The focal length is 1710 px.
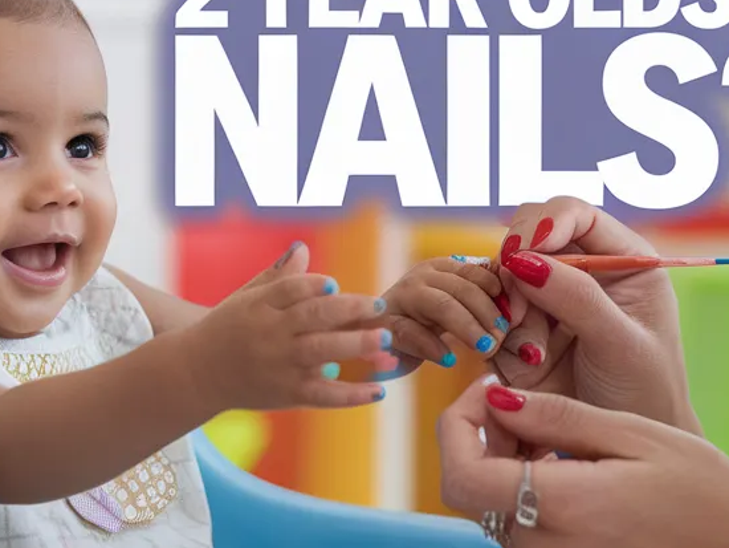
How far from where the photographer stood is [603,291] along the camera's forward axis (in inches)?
43.6

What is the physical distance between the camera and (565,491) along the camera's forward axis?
0.85 m

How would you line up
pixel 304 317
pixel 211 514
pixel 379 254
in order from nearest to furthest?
pixel 304 317
pixel 211 514
pixel 379 254

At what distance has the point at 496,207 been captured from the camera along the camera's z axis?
288 centimetres

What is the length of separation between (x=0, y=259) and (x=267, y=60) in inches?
68.0

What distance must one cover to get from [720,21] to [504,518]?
6.94 ft

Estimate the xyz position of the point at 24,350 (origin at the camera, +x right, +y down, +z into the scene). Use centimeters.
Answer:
(-23, 5, 117)

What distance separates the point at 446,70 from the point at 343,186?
0.91 ft

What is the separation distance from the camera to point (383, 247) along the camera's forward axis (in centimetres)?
260

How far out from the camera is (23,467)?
93 cm

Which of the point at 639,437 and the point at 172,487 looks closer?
the point at 639,437

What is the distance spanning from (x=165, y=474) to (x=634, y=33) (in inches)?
71.6

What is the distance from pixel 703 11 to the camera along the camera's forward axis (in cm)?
287

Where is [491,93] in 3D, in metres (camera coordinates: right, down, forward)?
(0.21, -0.31, 2.89)

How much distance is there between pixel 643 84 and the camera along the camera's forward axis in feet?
9.29

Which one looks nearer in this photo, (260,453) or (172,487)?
(172,487)

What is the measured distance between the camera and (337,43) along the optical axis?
2.83 m

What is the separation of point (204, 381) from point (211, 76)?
188 cm

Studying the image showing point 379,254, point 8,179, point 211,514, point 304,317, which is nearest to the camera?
point 304,317

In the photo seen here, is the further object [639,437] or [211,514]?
[211,514]

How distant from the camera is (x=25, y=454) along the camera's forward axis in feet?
3.04

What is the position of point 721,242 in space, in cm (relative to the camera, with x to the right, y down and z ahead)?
(57, -5, 271)

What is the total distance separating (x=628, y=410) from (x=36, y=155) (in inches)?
16.6
